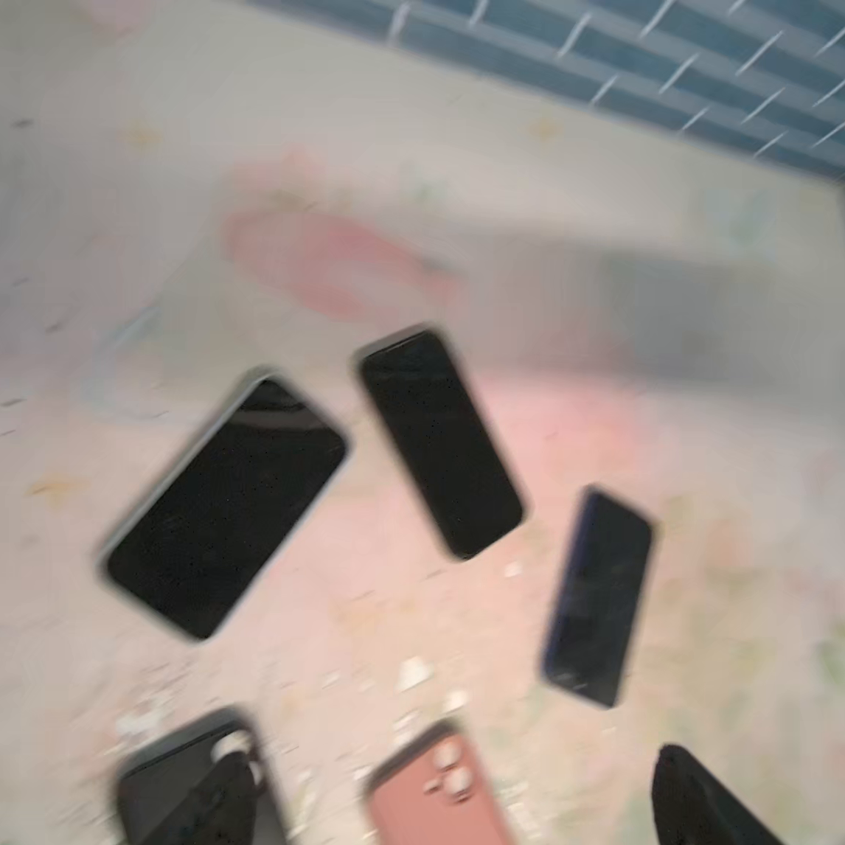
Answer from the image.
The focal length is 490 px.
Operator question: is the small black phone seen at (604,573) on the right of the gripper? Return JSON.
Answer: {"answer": true}
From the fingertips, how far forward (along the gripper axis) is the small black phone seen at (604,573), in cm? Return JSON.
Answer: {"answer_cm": 25.3}
